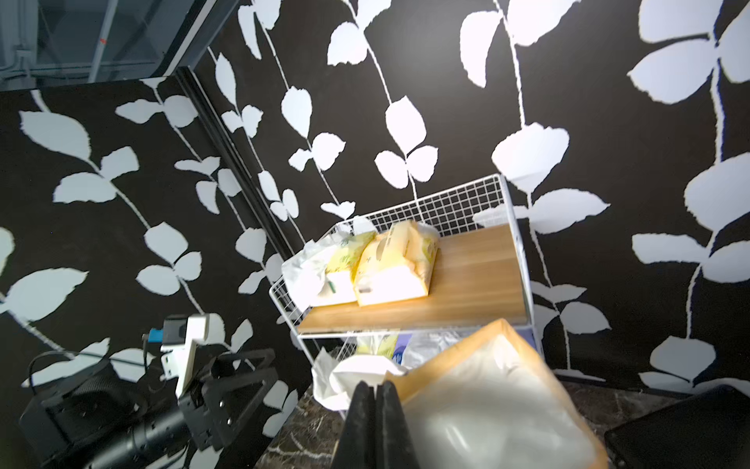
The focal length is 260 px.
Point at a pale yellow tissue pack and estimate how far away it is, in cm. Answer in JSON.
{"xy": [397, 262], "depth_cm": 30.9}
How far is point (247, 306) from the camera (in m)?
0.785
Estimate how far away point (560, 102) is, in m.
0.373
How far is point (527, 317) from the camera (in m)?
0.240
